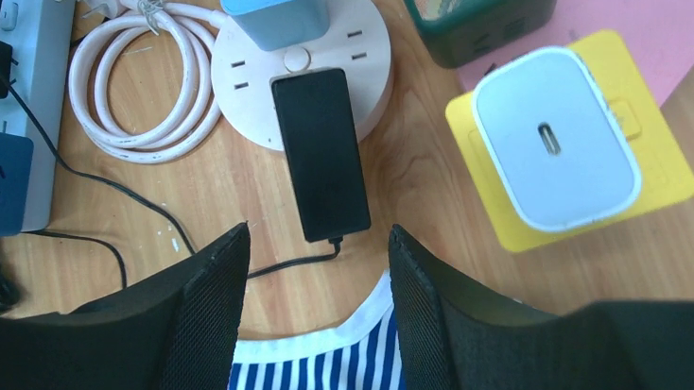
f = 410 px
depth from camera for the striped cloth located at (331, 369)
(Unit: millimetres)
221 mm
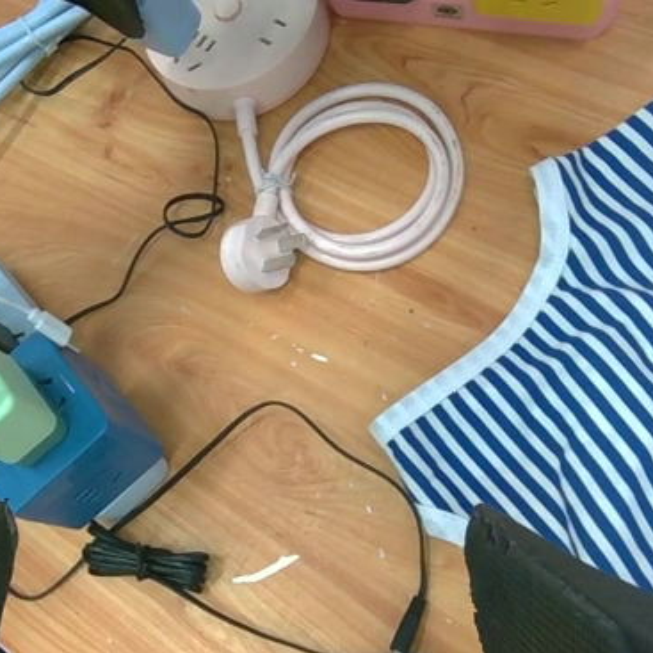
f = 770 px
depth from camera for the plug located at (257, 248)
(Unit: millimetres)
372 mm
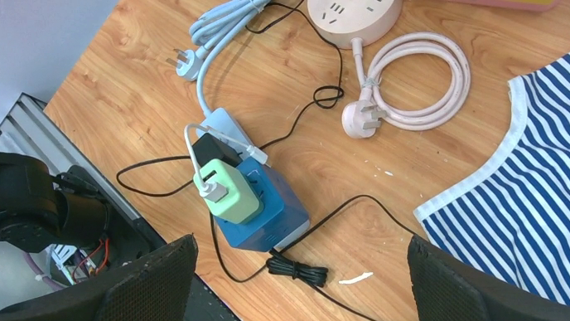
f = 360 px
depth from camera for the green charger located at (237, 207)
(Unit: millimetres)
258 mm
